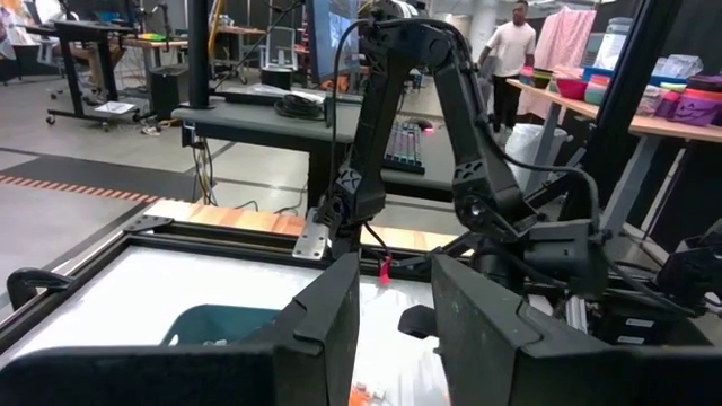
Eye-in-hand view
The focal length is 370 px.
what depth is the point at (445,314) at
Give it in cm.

Somewhere near 9.3 cm.

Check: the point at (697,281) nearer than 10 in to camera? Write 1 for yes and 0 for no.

0

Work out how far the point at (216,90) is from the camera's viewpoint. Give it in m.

It's roughly 1.046 m from the lens.

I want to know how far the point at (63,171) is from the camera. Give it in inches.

Maybe 106.3 in.

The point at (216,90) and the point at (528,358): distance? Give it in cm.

Roughly 114.6 cm.

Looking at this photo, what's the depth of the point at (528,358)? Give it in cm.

Estimated at 5.6 cm.

